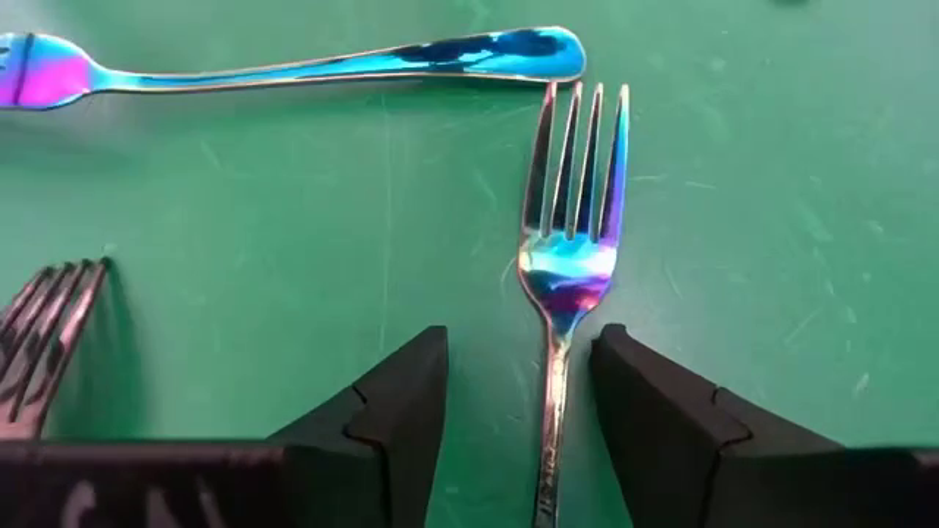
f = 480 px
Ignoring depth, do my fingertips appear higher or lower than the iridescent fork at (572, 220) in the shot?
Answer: The fingertips are lower in the shot.
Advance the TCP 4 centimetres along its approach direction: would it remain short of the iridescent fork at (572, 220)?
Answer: No.
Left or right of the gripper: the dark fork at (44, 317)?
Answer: I'd say left.
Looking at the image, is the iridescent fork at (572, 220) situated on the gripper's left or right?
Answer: The answer is right.
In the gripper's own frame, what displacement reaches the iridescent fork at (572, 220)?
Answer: Move the gripper 13 millimetres right, 25 millimetres up and 17 millimetres forward.
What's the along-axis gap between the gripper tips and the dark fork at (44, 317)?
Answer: 8 millimetres ahead.
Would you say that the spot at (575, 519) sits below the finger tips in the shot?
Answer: Yes.
